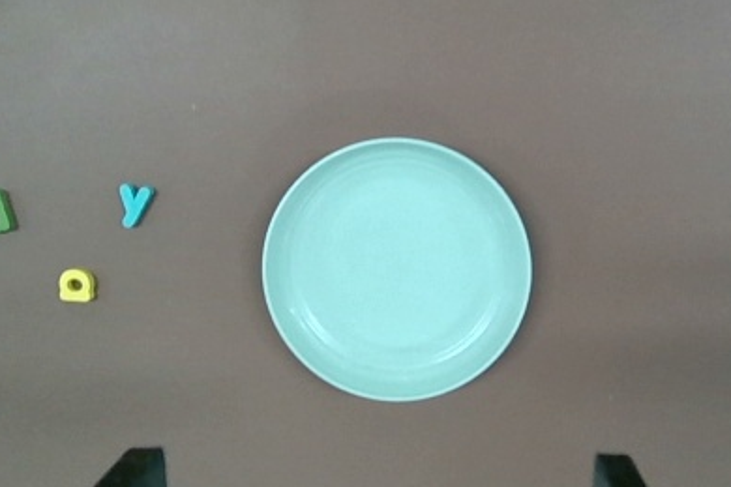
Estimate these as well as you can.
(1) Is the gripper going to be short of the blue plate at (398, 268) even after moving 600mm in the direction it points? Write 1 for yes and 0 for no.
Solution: 0
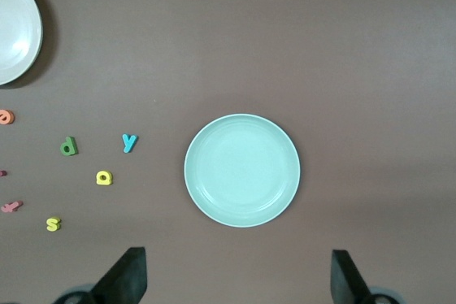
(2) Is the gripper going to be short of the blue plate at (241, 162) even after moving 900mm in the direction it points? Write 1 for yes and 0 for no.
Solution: 0
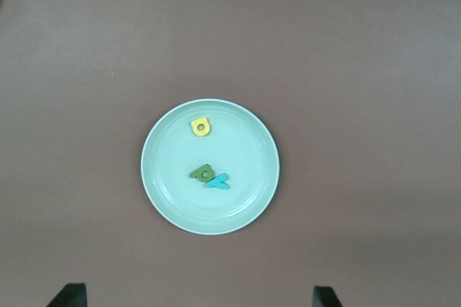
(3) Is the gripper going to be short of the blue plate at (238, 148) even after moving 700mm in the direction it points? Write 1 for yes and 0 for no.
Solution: 0
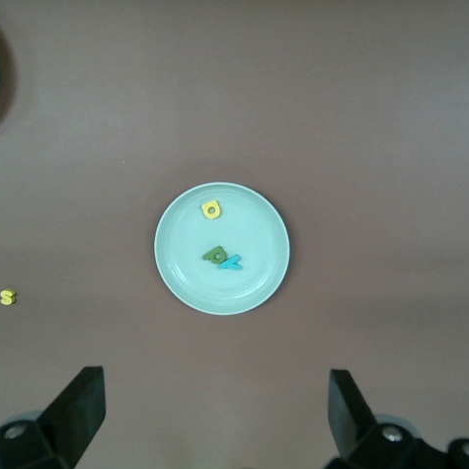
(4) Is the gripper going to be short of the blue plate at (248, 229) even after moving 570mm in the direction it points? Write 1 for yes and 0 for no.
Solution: 0
